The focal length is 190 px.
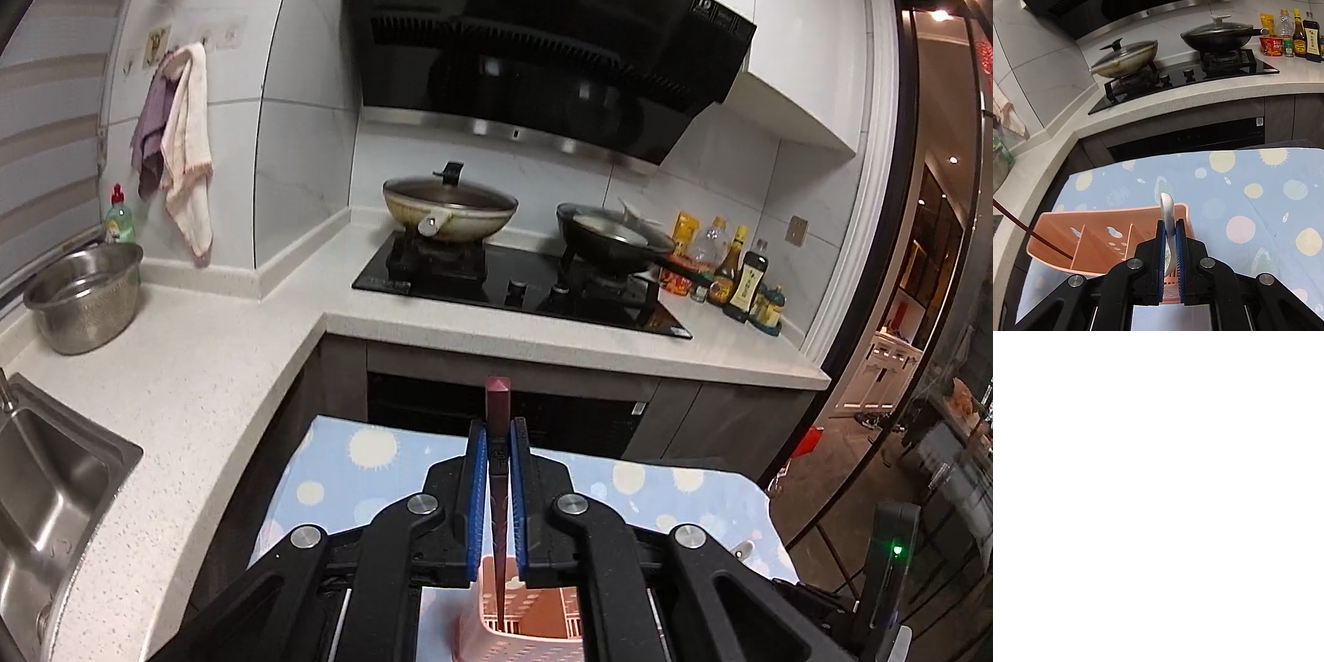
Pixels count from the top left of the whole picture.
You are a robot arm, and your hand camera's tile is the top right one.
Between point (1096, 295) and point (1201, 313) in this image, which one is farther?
point (1201, 313)

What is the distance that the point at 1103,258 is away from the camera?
207mm

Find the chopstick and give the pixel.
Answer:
(1001, 210)

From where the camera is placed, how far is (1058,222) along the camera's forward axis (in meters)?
0.207

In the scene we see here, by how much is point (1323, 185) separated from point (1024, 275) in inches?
27.68

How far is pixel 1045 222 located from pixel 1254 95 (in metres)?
0.599

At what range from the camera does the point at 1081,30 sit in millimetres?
797

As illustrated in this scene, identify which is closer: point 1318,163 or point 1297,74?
point 1318,163

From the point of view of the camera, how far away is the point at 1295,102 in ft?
1.617

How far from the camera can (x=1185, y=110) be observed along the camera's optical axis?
0.580 meters

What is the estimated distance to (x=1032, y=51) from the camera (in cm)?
59.0

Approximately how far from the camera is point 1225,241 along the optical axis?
0.823 feet

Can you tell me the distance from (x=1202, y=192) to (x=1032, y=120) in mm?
719

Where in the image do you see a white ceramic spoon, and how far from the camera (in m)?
(1168, 216), 0.111 m

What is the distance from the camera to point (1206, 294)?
6.0cm

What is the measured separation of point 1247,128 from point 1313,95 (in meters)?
0.285

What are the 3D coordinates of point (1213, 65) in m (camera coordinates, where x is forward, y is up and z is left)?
(0.684, 0.415, -0.219)

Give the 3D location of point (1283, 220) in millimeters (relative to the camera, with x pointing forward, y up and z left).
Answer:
(239, -83, -192)

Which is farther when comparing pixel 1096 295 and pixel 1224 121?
pixel 1224 121
